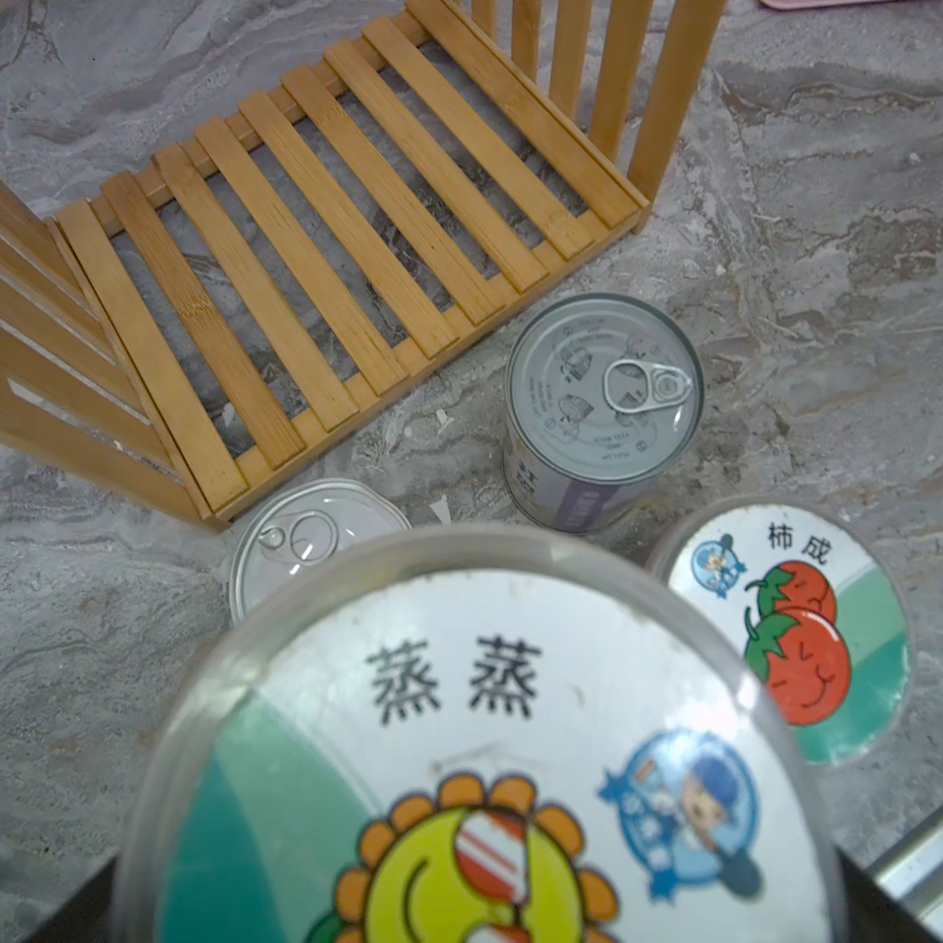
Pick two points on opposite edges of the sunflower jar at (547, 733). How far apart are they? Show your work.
Real span: about 7.6 cm
Edge pixels: (161, 733), (788, 733)
Span in the image = 788 - 161 = 627 px
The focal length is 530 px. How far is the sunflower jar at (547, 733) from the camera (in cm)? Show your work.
Distance from the camera = focal length * real span / span in the image = 530 * 7.6 / 627 = 6.4 cm
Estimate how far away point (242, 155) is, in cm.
31.0
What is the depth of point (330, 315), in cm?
27.6
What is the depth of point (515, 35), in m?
0.301
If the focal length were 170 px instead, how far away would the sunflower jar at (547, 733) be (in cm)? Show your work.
Distance from the camera = focal length * real span / span in the image = 170 * 7.6 / 627 = 2.1 cm
